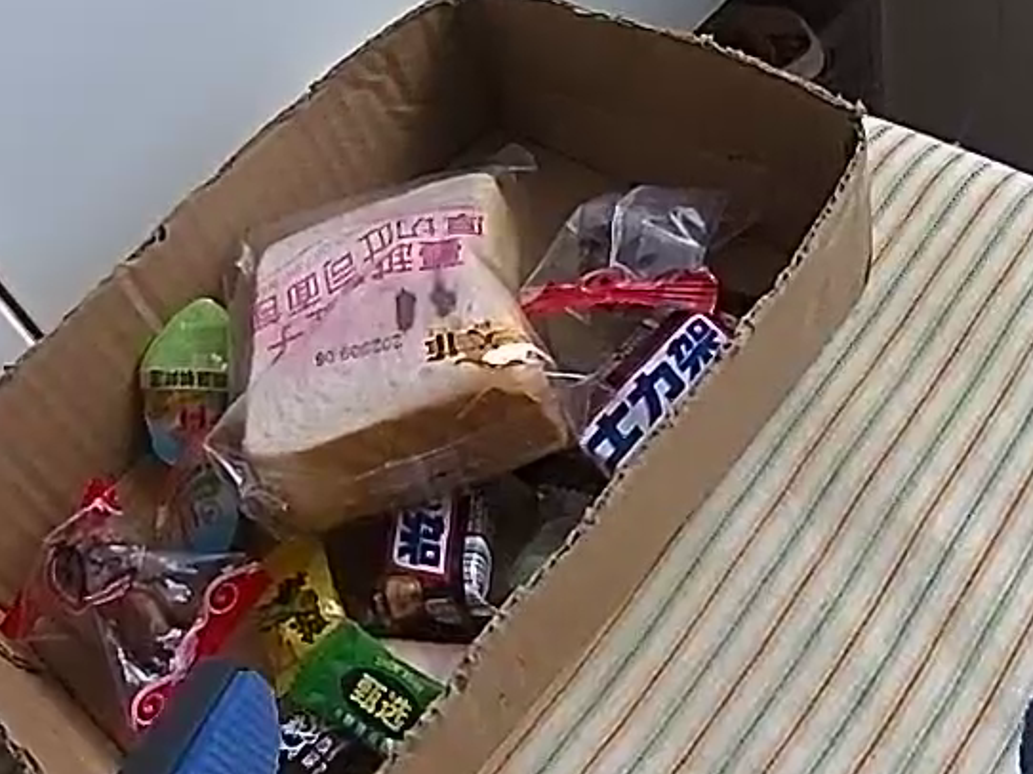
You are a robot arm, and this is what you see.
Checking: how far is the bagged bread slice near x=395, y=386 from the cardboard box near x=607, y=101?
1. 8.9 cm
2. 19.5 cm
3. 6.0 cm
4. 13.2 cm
4
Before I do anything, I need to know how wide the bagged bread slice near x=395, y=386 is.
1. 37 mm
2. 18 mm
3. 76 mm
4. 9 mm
3
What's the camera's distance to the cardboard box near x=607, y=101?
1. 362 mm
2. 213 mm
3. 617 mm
1
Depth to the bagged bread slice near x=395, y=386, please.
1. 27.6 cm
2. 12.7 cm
1
